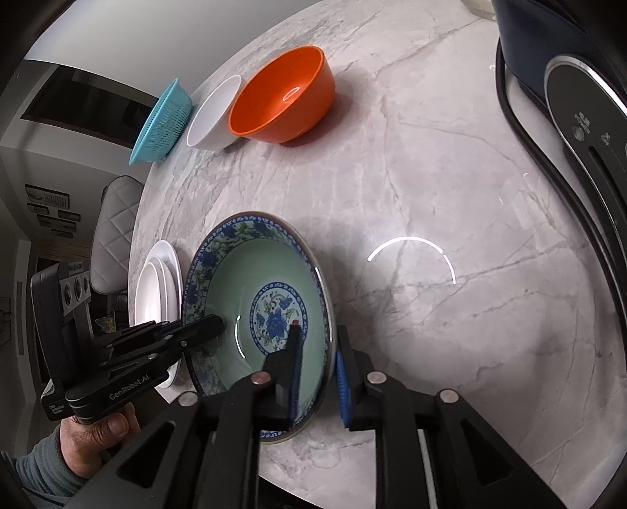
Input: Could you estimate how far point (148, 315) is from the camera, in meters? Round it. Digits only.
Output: 0.32
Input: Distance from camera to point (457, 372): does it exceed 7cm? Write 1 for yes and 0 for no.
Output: 1
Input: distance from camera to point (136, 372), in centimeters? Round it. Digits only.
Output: 10
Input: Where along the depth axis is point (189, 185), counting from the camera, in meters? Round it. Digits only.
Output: 0.33
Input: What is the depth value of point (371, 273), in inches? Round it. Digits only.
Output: 6
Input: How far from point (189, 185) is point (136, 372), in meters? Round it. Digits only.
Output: 0.32
